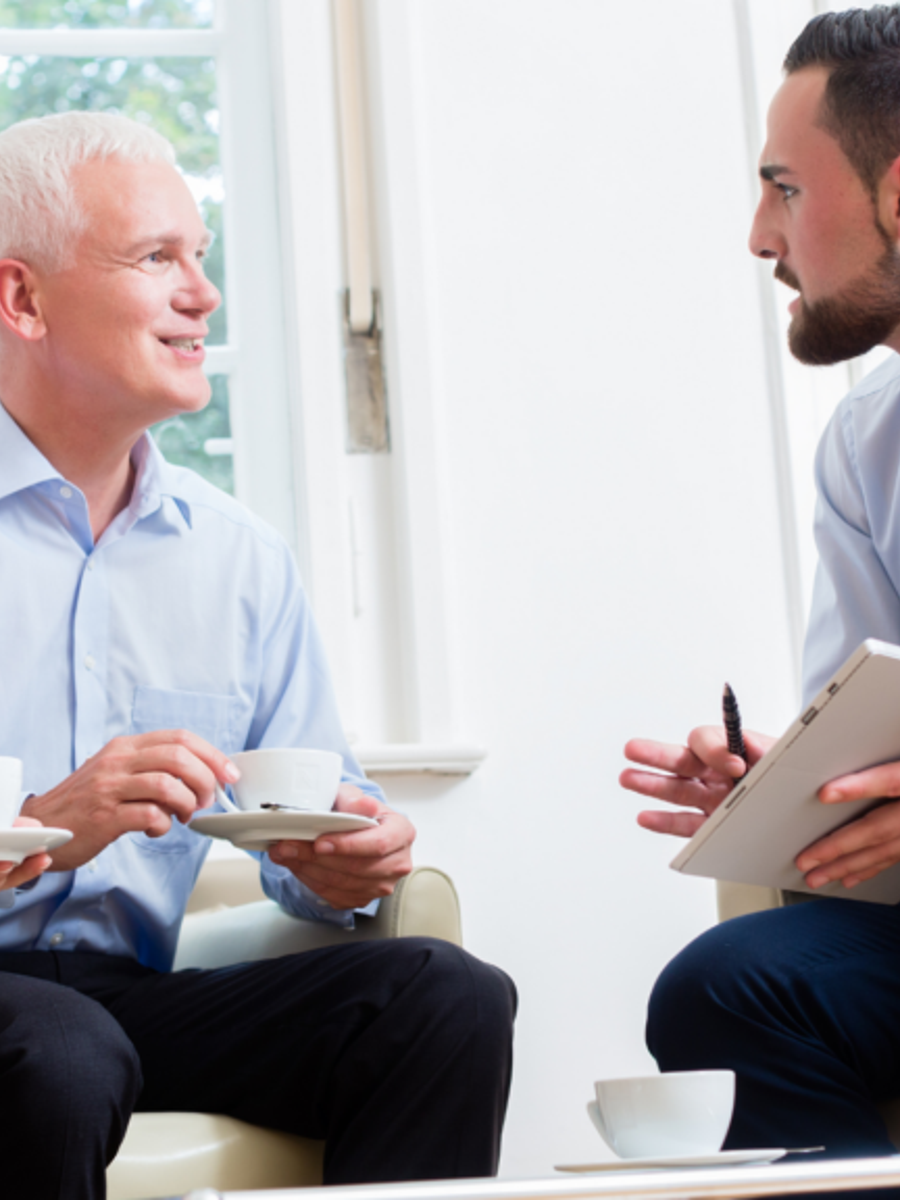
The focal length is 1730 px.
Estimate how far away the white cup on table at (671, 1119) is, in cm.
110.6
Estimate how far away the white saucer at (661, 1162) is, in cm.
105.7
